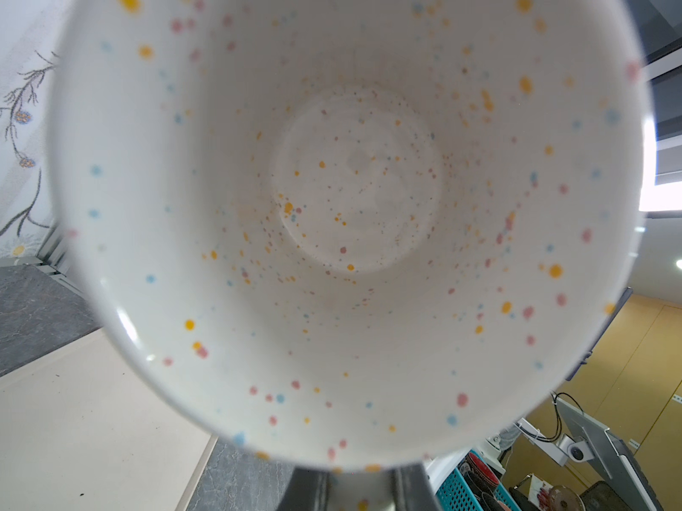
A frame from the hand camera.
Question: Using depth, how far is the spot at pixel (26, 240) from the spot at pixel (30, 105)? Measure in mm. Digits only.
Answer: 271

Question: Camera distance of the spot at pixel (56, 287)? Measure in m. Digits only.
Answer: 0.588

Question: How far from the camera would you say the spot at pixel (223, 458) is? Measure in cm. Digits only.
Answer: 48.9

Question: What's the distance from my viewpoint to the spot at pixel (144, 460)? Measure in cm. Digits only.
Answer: 41.2

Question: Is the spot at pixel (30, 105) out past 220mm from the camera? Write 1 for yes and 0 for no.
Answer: 1

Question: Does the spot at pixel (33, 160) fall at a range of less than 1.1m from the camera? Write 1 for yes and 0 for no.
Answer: 1

